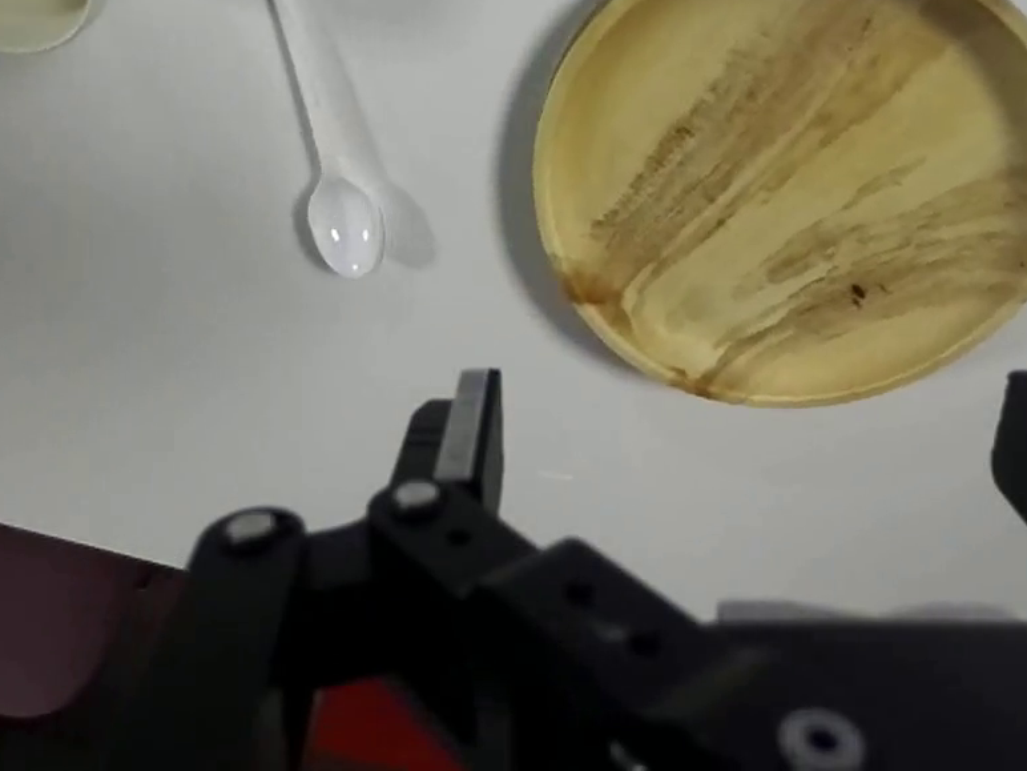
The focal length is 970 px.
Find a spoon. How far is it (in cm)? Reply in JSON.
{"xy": [345, 216], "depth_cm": 52.4}
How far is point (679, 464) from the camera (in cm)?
62.7
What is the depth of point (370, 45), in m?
0.472
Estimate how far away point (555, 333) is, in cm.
57.0
